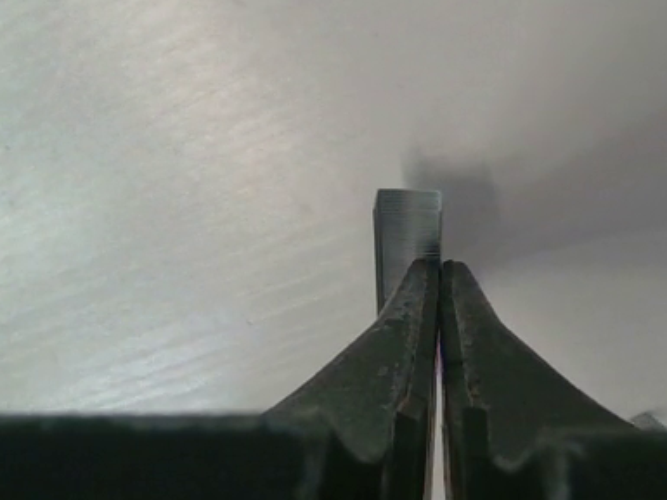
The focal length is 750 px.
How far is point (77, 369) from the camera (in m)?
0.188
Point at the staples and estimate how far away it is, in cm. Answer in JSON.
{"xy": [406, 225], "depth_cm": 15.1}
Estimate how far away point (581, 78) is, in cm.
13.2
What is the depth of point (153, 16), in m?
0.136
